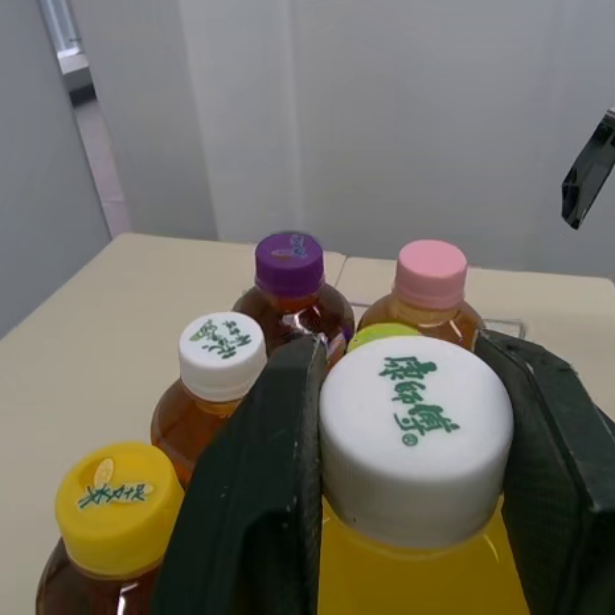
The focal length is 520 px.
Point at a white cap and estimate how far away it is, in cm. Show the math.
Position in the image: (414, 413)
Edge pixels: (416, 337), (416, 546)
Span in pixels = 546 - 337 = 209 px
Physical span: about 3.4 cm
Distance = focal length * physical span / span in pixels = 520 * 3.4 / 209 = 8.5 cm
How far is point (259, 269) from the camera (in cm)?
22.6
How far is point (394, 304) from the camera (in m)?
0.231
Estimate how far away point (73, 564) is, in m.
0.135
